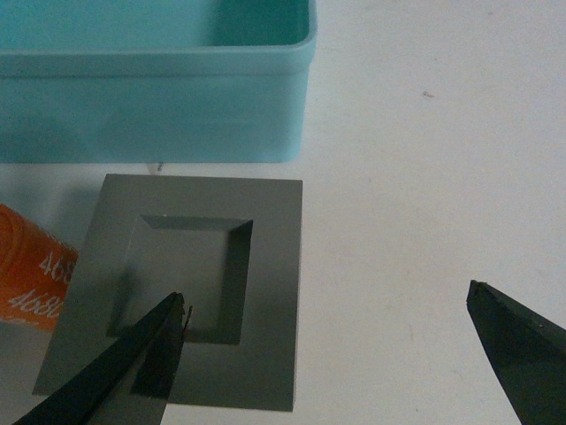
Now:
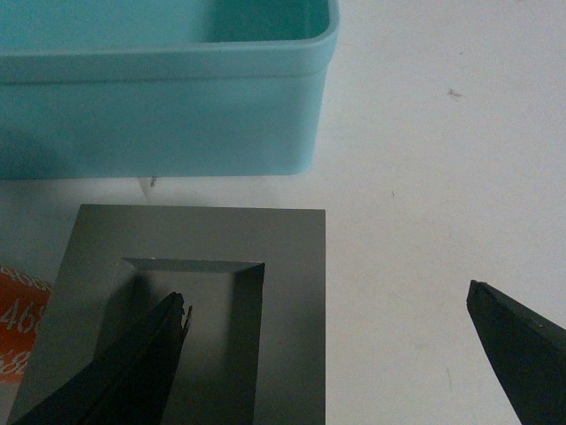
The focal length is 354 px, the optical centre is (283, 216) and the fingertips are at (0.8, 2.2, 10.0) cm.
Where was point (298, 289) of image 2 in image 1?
[278, 243]
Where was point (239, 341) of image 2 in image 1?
[230, 286]
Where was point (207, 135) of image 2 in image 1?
[206, 124]
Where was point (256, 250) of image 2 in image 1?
[246, 210]
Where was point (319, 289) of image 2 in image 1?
[295, 243]
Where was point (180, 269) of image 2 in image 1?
[186, 226]
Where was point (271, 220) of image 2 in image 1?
[258, 188]
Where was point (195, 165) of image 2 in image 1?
[196, 152]
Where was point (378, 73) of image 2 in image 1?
[360, 75]
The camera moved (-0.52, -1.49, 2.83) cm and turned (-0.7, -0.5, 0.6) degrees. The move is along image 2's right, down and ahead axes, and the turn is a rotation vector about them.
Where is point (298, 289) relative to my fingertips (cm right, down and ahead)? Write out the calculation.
In image 1: (278, 243)
Lens distortion: small
Corrected for the turn = (278, 243) rotated by (0.7, 0.5, -0.6) degrees = (281, 239)
Parallax in y = 239 - 289 = -50 px
Pixels from centre = 239 - 216 = 23 px
Depth = (focal length * move down - pixels from centre * move ahead) / parallax = (354 * (-1.49) - 23 * 2.83) / (-50) = (-527.46 - 65.09) / (-50) = -592.55 / (-50) = 11.9 cm
Right of the camera = (x - centre x) * depth / focal length = (298 - 283) * 11.9 / 354 = 0.5 cm
Down from the camera = (y - centre y) * depth / focal length = (289 - 216) * 11.9 / 354 = 2.5 cm
Offset = (right, down, depth) - fingertips = (0.5, 2.5, 11.9) - (0.8, 2.2, 10.0) = (-0.3, 0.3, 1.9) cm
Is that point where the fingertips would close? maybe
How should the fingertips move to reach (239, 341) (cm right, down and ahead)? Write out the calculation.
In image 1: (230, 286)
Lens distortion: small
Corrected for the turn = (230, 286) rotated by (0.7, 0.5, -0.6) degrees = (234, 282)
Parallax in y = 282 - 341 = -59 px
Pixels from centre = 282 - 216 = 66 px
Depth = (focal length * move down - pixels from centre * move ahead) / parallax = (354 * (-1.49) - 66 * 2.83) / (-59) = (-527.46 - 186.78) / (-59) = -714.24 / (-59) = 12.1 cm
Right of the camera = (x - centre x) * depth / focal length = (239 - 283) * 12.1 / 354 = -1.5 cm
Down from the camera = (y - centre y) * depth / focal length = (341 - 216) * 12.1 / 354 = 4.3 cm
Offset = (right, down, depth) - fingertips = (-1.5, 4.3, 12.1) - (0.8, 2.2, 10.0) = (-2.3, 2.1, 2.1) cm
Is that point where the fingertips would close? no
